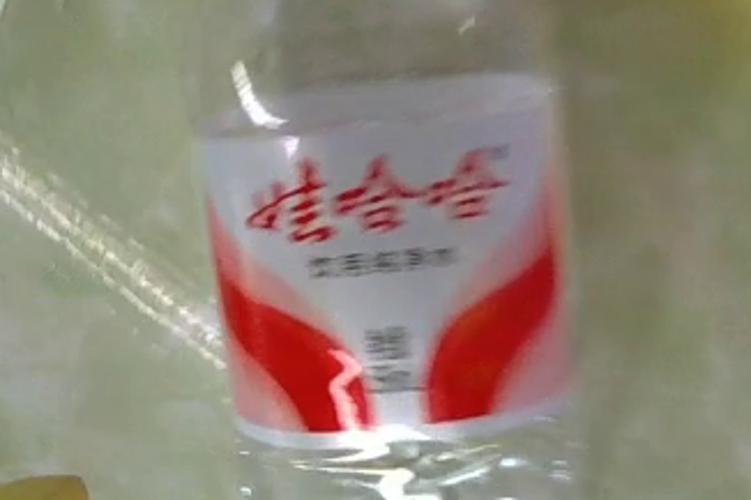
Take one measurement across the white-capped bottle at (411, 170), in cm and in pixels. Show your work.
Real size: about 5.4 cm
Edges: (206, 188), (562, 158)
Size in the image = sqrt((562 - 206)^2 + (188 - 158)^2) = 357 px
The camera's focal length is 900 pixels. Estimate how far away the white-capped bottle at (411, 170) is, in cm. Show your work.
Distance from the camera = focal length * real size / size in the image = 900 * 5.4 / 357 = 13.6 cm
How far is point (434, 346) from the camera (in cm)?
13.1
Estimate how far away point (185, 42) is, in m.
0.185
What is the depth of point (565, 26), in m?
0.185
